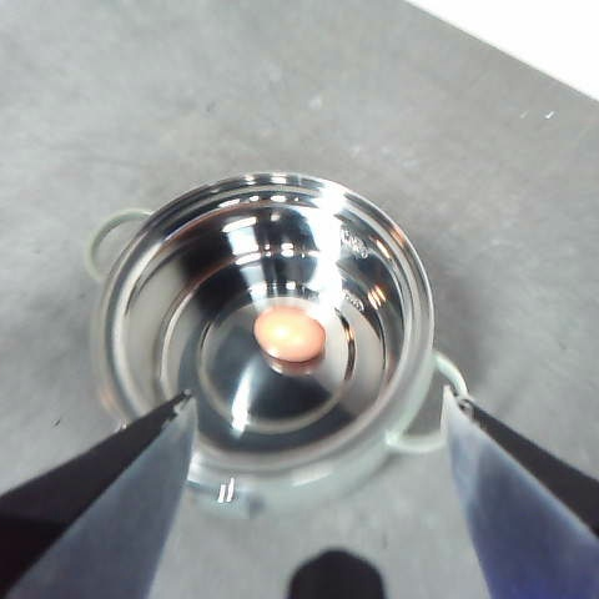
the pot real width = 22.6 cm.
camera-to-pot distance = 45.2 cm.
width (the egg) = 5.5 cm.
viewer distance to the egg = 43.3 cm.
